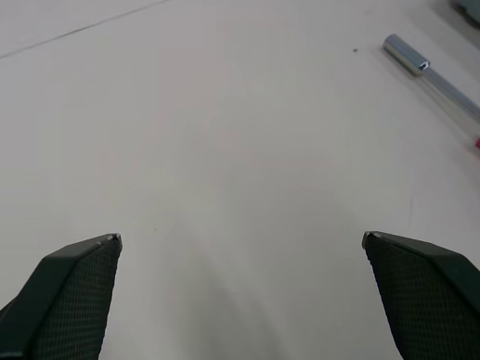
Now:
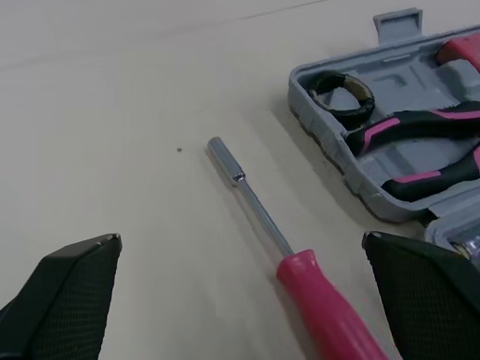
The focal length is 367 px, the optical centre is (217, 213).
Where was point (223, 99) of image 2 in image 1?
[383, 5]
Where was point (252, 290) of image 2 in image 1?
[461, 154]
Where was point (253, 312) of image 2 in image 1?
[467, 170]
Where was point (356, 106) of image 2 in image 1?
out of view
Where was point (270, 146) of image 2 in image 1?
[441, 39]
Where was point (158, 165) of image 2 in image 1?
[341, 64]
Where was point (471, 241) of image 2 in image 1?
out of view
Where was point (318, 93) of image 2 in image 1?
out of view
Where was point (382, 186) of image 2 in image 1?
out of view
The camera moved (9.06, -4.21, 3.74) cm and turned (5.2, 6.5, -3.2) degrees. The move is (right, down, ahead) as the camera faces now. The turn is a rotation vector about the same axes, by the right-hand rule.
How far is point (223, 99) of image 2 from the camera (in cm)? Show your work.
Same point in image 1: (383, 5)
Lens distortion: small
With the camera's turn undone = (383, 5) rotated by (-5.2, -6.5, 3.2) degrees = (339, 62)
Shift in x = 339 − 223 = 116 px
Pixels from centre = 339 − 217 = 122 px
Depth = (focal length × move right − pixels from centre × move ahead) / shift = (367 × 9.06 − 122 × 3.74) / 116 = (3325.02 − 456.28) / 116 = 2868.74 / 116 = 24.7 cm
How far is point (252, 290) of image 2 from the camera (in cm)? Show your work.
Same point in image 1: (461, 154)
Lens distortion: small
With the camera's turn undone = (461, 154) rotated by (-5.2, -6.5, 3.2) degrees = (405, 202)
Shift in x = 405 − 252 = 153 px
Pixels from centre = 405 − 217 = 188 px
Depth = (focal length × move right − pixels from centre × move ahead) / shift = (367 × 9.06 − 188 × 3.74) / 153 = (3325.02 − 703.12) / 153 = 2621.9 / 153 = 17.1 cm
